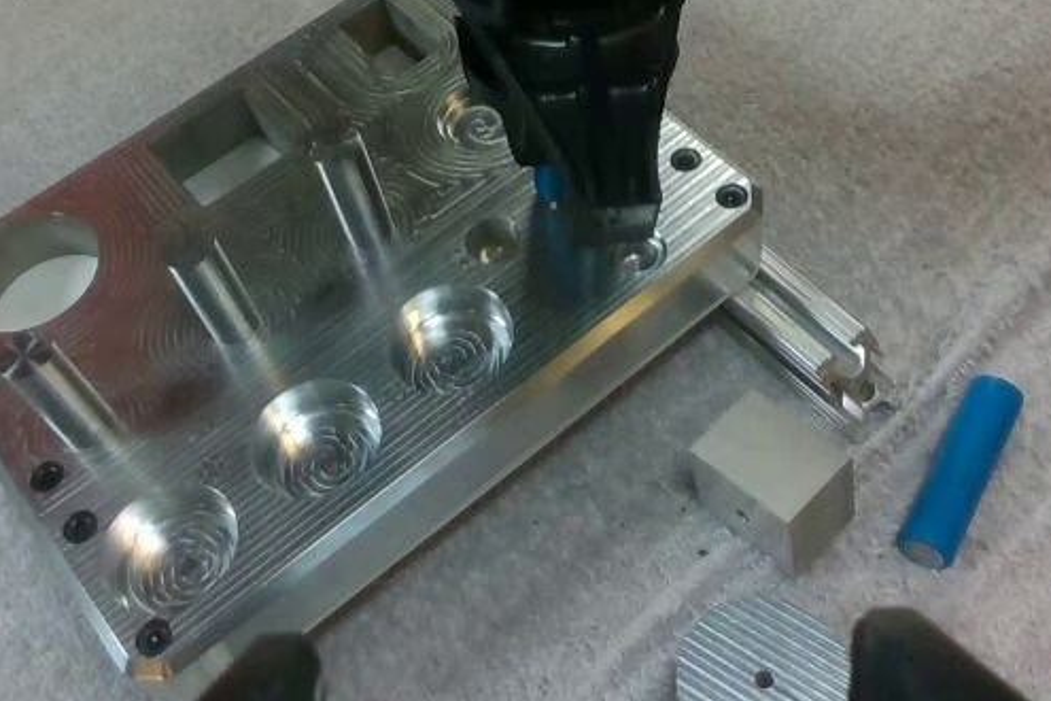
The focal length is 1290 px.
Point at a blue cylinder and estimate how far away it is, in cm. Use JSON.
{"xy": [945, 502], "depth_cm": 40.1}
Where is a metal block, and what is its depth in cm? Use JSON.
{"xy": [776, 476], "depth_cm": 38.6}
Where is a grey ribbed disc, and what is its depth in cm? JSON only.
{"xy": [763, 672], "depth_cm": 36.8}
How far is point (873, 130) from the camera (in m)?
0.503
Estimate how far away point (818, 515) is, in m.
0.391
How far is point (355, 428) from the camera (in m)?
0.396
